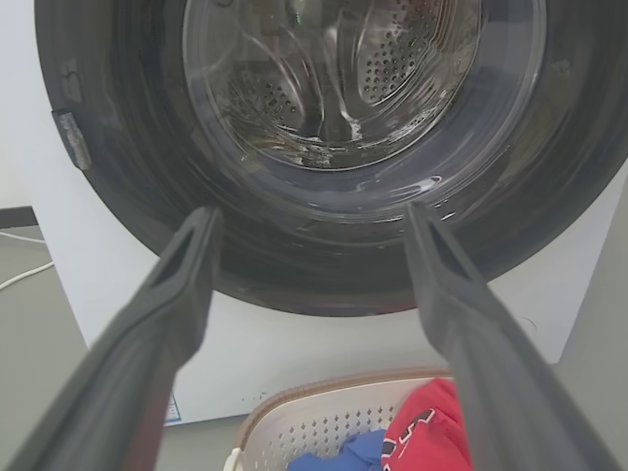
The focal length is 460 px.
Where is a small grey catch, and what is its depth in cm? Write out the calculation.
Pixel: (72, 138)
Edges: (62, 112), (86, 170)
Apparent span = sqrt((86 - 62)**2 + (170 - 112)**2) = 63 px
Physical span ~ 4.6 cm
Distance from the camera = focal length * physical span / apparent span = 460 * 4.6 / 63 = 33.6 cm
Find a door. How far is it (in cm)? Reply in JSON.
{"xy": [360, 31], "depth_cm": 41.9}
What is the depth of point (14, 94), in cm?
35.4
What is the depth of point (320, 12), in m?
0.400
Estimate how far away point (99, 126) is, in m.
0.351
